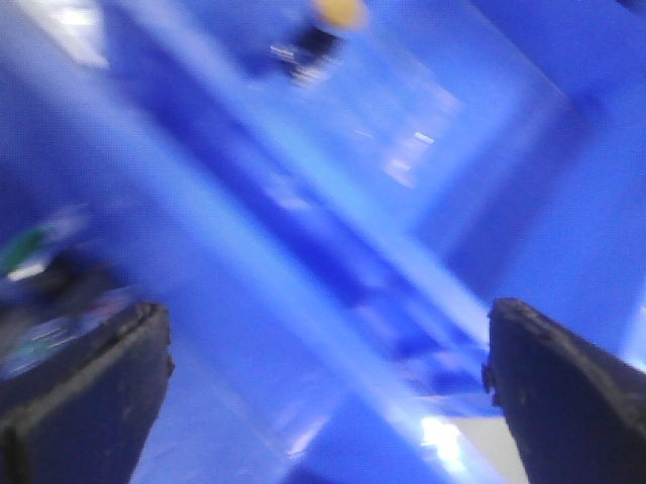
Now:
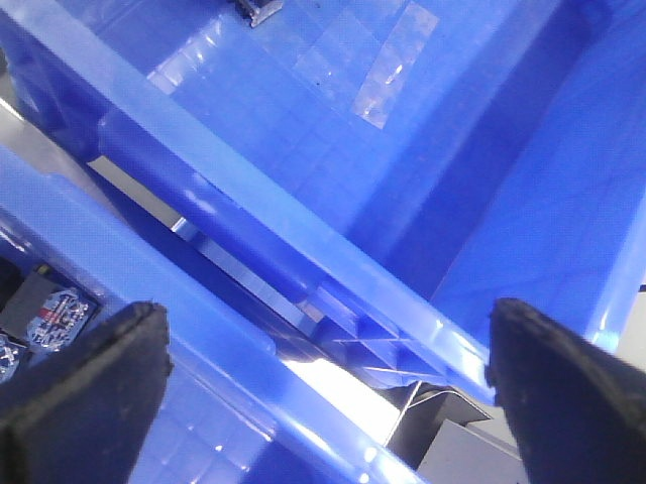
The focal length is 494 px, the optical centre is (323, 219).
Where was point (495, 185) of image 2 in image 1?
[509, 248]
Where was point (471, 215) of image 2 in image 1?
[488, 273]
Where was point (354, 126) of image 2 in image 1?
[384, 181]
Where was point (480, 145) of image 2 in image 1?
[495, 211]
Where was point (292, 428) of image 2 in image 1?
[376, 401]
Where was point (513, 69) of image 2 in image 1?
[522, 149]
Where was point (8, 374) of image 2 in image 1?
hidden
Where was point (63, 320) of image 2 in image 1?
hidden
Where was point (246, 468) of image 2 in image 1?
out of view
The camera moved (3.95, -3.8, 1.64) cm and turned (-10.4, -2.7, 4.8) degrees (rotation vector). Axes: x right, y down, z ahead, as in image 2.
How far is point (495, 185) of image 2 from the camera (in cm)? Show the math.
Same point in image 1: (509, 248)
Lens distortion: small
Corrected for the turn = (509, 248) rotated by (10.4, 2.7, -4.8) degrees = (536, 141)
Parallax in y = 141 - 185 = -44 px
Pixels from centre = 141 - 219 = -78 px
Depth = (focal length · move down - pixels from centre · move ahead) / parallax = (494 · (-3.8) - (-78) · 1.64) / (-44) = (-1877.2 - (-127.92)) / (-44) = -1749.28 / (-44) = 39.8 cm
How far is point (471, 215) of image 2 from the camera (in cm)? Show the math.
Same point in image 1: (488, 273)
Lens distortion: small
Corrected for the turn = (488, 273) rotated by (10.4, 2.7, -4.8) degrees = (514, 168)
Parallax in y = 168 - 215 = -47 px
Pixels from centre = 168 - 219 = -51 px
Depth = (focal length · move down - pixels from centre · move ahead) / parallax = (494 · (-3.8) - (-51) · 1.64) / (-47) = (-1877.2 - (-83.64)) / (-47) = -1793.56 / (-47) = 38.2 cm
